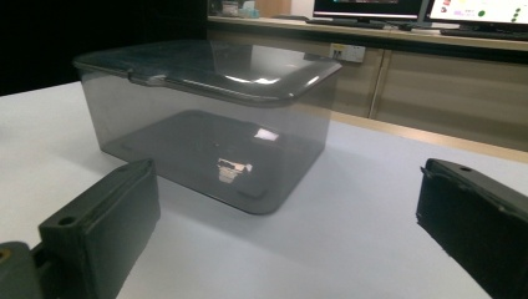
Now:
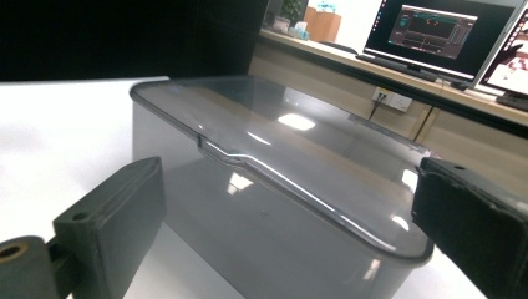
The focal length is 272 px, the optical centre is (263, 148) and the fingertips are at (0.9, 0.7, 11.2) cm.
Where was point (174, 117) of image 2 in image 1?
[109, 67]
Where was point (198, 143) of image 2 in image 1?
[129, 78]
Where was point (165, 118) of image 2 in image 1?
[103, 71]
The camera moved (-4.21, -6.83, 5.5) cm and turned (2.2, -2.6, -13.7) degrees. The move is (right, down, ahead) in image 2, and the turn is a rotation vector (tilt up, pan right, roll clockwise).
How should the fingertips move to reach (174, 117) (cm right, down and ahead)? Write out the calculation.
Same point in image 1: (109, 67)
Lens distortion: small
Corrected for the turn = (109, 67) rotated by (-2.2, 2.6, 13.7) degrees = (148, 48)
Parallax in y = 48 - 117 = -69 px
Pixels from centre = 48 - 148 = -100 px
Depth = (focal length * move down - pixels from centre * move ahead) / parallax = (272 * (-6.83) - (-100) * 5.5) / (-69) = (-1857.76 - (-550)) / (-69) = -1307.76 / (-69) = 19.0 cm
Right of the camera = (x - centre x) * depth / focal length = (174 - 263) * 19.0 / 272 = -6.2 cm
Down from the camera = (y - centre y) * depth / focal length = (117 - 148) * 19.0 / 272 = -2.2 cm
Offset = (right, down, depth) - fingertips = (-6.2, -2.2, 19.0) - (0.9, 0.7, 11.2) = (-7.1, -2.9, 7.8) cm
Between the fingers? no
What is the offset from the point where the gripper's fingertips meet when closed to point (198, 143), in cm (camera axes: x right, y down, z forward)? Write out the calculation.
Same point in image 1: (129, 78)
Lens distortion: small
Corrected for the turn = (129, 78) rotated by (-2.2, 2.6, 13.7) degrees = (164, 63)
Parallax in y = 63 - 143 = -80 px
Pixels from centre = 63 - 148 = -85 px
Depth = (focal length * move down - pixels from centre * move ahead) / parallax = (272 * (-6.83) - (-85) * 5.5) / (-80) = (-1857.76 - (-467.5)) / (-80) = -1390.26 / (-80) = 17.4 cm
Right of the camera = (x - centre x) * depth / focal length = (198 - 263) * 17.4 / 272 = -4.2 cm
Down from the camera = (y - centre y) * depth / focal length = (143 - 148) * 17.4 / 272 = -0.3 cm
Offset = (right, down, depth) - fingertips = (-4.2, -0.3, 17.4) - (0.9, 0.7, 11.2) = (-5.1, -1.0, 6.2) cm
Between the fingers? no
